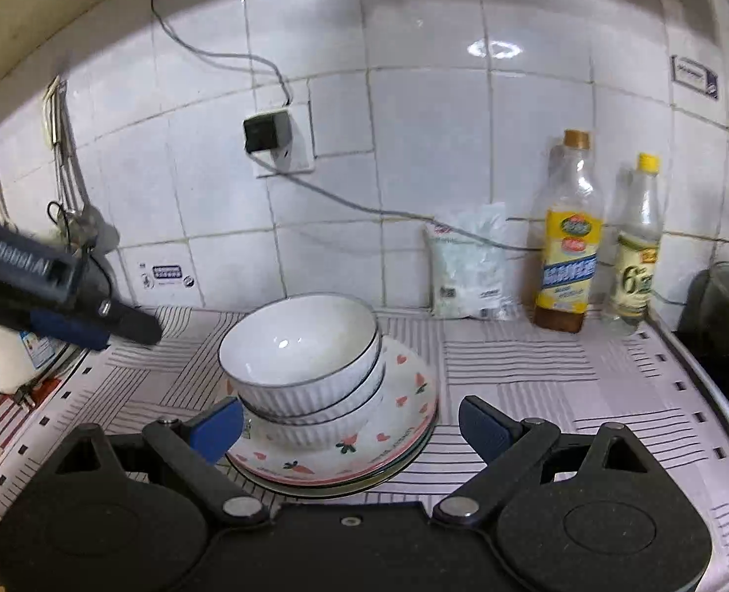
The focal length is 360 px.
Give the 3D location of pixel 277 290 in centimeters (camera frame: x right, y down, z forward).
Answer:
(-13.3, -0.9, 55.0)

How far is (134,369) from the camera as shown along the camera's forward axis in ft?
1.412

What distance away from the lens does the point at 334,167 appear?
456 millimetres

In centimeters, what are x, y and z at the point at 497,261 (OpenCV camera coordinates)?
(17.0, -4.6, 44.4)

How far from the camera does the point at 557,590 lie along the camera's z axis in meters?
0.032

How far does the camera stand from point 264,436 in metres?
0.292

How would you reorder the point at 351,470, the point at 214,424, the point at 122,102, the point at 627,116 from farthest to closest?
the point at 122,102 > the point at 627,116 > the point at 351,470 > the point at 214,424

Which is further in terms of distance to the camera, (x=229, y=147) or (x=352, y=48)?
(x=229, y=147)

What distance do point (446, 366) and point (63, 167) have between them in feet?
2.252

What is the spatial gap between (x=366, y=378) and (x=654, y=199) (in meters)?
0.429

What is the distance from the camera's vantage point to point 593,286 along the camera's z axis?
18.98 inches

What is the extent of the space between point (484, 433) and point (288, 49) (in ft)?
1.550

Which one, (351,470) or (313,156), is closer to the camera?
(351,470)

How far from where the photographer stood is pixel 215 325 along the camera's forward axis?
20.28 inches

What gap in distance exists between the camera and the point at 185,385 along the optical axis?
15.60 inches

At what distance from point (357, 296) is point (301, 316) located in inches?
9.54

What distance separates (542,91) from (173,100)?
0.500 metres

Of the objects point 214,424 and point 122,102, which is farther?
point 122,102

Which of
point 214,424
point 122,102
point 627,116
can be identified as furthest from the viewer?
point 122,102

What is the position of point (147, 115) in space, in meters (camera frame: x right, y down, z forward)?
(-0.321, -0.277, 0.429)

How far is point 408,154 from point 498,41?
0.199 meters

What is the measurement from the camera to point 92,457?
0.215ft

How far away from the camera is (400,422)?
295 mm
